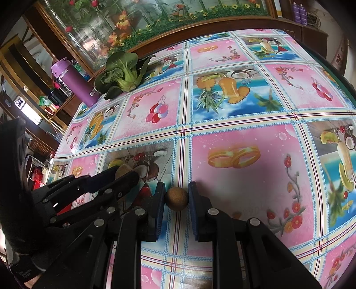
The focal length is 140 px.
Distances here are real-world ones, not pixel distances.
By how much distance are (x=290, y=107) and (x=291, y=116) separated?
0.59 inches

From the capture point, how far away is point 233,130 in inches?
5.53

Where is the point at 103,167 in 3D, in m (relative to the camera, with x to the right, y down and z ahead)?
(-0.117, 0.027, 0.195)

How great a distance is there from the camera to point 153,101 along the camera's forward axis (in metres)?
0.230

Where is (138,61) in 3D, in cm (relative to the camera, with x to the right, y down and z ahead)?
(-9.2, -21.7, 27.2)

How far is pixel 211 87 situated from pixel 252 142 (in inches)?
4.44

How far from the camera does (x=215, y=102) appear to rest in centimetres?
17.2

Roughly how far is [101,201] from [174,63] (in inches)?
12.76

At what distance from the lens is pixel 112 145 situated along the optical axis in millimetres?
211

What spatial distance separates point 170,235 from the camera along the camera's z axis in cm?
11.1

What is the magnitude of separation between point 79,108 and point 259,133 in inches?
22.20

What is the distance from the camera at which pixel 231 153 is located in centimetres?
12.9

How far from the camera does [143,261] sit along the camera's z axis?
0.102 metres

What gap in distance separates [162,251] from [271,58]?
361 millimetres

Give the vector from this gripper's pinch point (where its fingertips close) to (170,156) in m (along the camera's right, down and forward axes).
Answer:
(-0.008, -0.029, 0.026)

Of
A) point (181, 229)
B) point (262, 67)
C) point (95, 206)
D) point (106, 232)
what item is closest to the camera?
point (106, 232)

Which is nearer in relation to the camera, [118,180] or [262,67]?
[118,180]

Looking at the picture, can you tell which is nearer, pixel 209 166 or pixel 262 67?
pixel 209 166

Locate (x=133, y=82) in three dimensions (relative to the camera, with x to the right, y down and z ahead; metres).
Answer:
(-0.098, -0.155, 0.275)

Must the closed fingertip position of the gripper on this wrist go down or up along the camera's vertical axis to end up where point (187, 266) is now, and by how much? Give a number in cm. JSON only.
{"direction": "down", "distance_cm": 6.7}

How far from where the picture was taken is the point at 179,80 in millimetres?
236

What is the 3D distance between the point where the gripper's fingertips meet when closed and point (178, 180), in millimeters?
10

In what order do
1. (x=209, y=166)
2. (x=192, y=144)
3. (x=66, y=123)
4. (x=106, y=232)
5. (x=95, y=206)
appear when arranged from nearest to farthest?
(x=106, y=232)
(x=95, y=206)
(x=209, y=166)
(x=192, y=144)
(x=66, y=123)

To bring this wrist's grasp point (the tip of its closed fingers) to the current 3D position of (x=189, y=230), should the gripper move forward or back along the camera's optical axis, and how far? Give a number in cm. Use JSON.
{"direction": "back", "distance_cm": 2.2}

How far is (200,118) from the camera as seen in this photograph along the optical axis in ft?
0.546

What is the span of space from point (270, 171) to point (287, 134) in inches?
1.91
